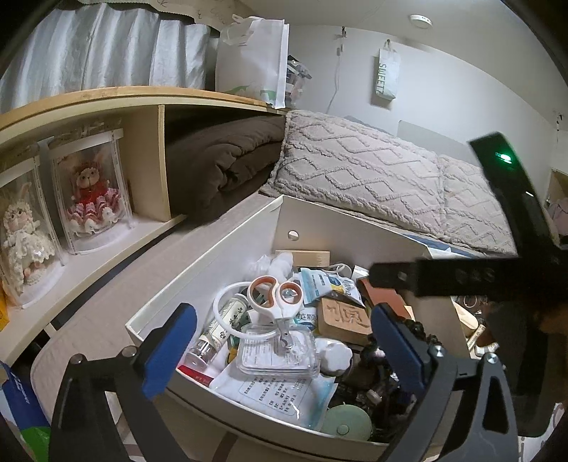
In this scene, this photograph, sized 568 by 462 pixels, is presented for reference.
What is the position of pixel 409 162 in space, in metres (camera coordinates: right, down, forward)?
(0.476, -0.302, 0.670)

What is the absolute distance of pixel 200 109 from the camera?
52.0cm

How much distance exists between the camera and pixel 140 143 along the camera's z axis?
340 millimetres

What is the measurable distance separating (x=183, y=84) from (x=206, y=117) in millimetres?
207

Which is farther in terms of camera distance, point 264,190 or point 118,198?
point 264,190

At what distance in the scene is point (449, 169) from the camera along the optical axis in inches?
26.79

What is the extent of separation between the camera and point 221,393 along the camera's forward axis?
0.145 m

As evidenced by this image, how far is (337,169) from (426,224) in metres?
0.367

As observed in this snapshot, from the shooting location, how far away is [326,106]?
3.494ft

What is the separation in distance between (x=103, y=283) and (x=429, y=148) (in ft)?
4.870

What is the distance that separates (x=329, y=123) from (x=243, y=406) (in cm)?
83.5

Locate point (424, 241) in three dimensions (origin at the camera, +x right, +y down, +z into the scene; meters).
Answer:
(0.413, -0.009, 0.534)

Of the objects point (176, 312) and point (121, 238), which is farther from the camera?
point (121, 238)

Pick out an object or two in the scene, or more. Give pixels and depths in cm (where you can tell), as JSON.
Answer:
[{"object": "printed leaflet", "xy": [280, 391], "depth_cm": 15.0}, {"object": "tan carved block", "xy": [346, 316], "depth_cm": 23.6}, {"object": "pale green round lid", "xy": [348, 423], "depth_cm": 13.3}, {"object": "clear plastic case", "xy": [277, 355]}, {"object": "scissors", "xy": [279, 302], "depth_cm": 22.3}, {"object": "small bottle", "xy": [218, 329], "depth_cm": 21.7}]

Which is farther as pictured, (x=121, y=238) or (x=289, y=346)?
(x=121, y=238)

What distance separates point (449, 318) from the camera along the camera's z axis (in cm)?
18.0

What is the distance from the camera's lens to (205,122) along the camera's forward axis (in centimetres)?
57.2

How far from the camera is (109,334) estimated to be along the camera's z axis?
8.22 inches
